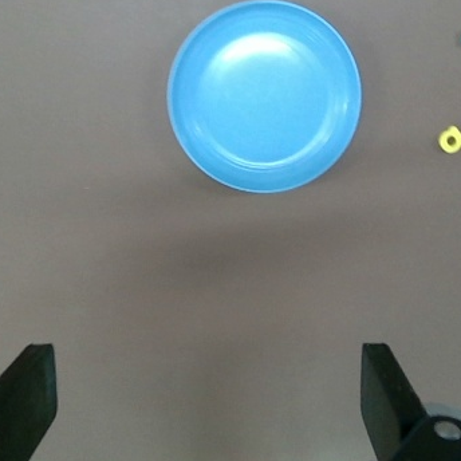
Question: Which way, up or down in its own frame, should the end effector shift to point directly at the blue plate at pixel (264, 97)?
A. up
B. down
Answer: A

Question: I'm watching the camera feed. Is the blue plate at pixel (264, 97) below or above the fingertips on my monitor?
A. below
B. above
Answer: B

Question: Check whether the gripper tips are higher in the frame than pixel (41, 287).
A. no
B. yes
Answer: A

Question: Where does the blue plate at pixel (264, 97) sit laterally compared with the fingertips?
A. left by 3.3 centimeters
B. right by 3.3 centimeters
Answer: B

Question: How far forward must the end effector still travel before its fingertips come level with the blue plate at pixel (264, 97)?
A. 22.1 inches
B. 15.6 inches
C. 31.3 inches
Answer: B

